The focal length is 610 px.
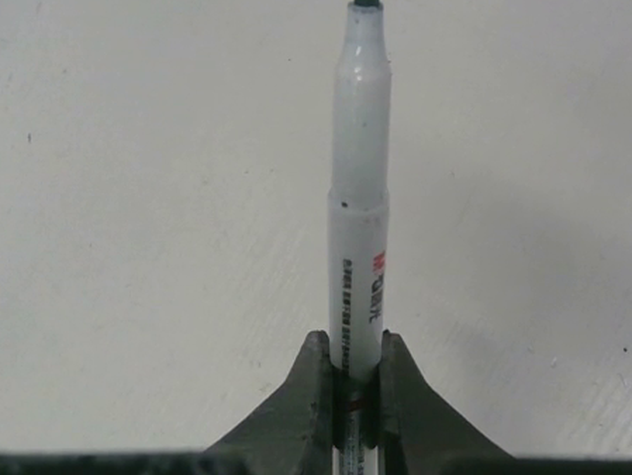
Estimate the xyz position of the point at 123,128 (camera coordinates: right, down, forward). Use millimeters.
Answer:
(-115, -65, 381)

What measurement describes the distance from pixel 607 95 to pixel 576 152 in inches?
1.25

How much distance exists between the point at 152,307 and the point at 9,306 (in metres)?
0.103

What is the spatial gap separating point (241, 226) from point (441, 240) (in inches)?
4.38

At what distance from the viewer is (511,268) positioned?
287mm

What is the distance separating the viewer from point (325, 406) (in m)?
0.093

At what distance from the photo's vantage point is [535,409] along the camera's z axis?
272 mm

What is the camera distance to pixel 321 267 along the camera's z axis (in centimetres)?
32.1

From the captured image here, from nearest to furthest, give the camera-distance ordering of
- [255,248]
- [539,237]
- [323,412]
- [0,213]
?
1. [323,412]
2. [539,237]
3. [255,248]
4. [0,213]

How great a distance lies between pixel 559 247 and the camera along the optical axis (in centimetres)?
28.1

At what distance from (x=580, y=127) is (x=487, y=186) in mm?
52

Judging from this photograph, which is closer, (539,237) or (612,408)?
(612,408)

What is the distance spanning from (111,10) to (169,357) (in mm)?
221

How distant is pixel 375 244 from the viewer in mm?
99

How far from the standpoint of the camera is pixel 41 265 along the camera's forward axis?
1.262 feet

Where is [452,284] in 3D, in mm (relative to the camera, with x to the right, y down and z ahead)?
(68, 23, 296)

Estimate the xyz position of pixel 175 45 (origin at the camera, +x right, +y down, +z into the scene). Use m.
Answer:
(-0.083, -0.114, 0.378)

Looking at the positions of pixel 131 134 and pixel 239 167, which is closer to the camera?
pixel 239 167

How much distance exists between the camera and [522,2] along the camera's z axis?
308 millimetres

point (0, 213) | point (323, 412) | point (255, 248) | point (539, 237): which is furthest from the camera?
point (0, 213)

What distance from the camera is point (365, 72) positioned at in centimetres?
8.2

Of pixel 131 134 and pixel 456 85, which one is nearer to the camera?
pixel 456 85

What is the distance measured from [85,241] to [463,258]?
226 mm
